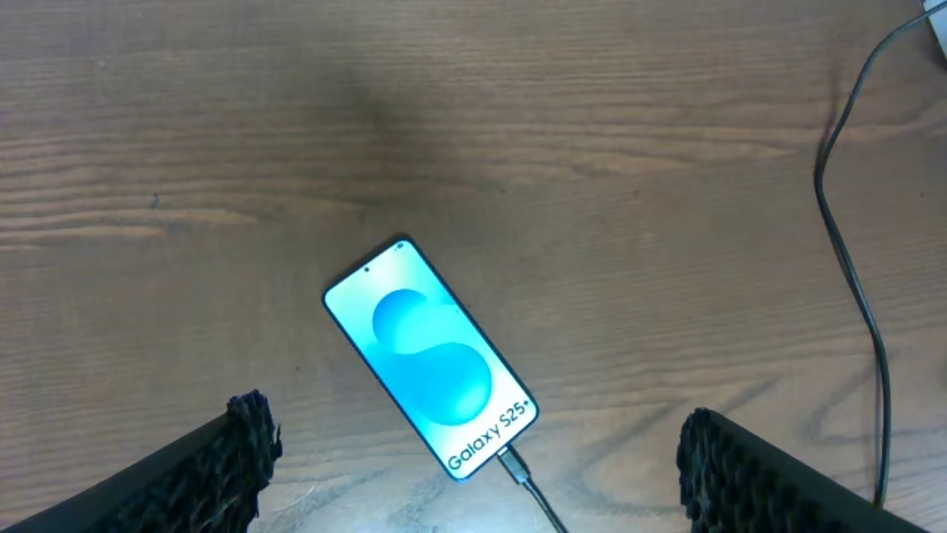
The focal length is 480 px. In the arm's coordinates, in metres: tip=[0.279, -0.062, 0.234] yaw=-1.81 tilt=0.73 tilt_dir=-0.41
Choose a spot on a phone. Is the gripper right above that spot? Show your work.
Phone: at (459, 393)
Spot straight below the gripper: (422, 406)
Offset right in the picture ≈ 0.024 m
Offset up in the picture ≈ 0.009 m
Picture right, in the arm's axes = (cos(yaw), sin(yaw)) = (cos(-1.81), sin(-1.81)) = (-0.237, -0.972)
Picture up, in the arm's axes = (-sin(yaw), cos(yaw)) = (0.972, -0.237)
Move = offset right · picture right + offset up · picture up = 0.024 · (-0.237, -0.972) + 0.009 · (0.972, -0.237) = (0.003, -0.025) m
New position = tip + move = (0.279, -0.062) + (0.003, -0.025) = (0.282, -0.087) m
Distance to move = √(0.003² + (-0.025)²) = 0.025 m
Lined up (within 0.02 m)? 0.025 ≥ 0.02, so no
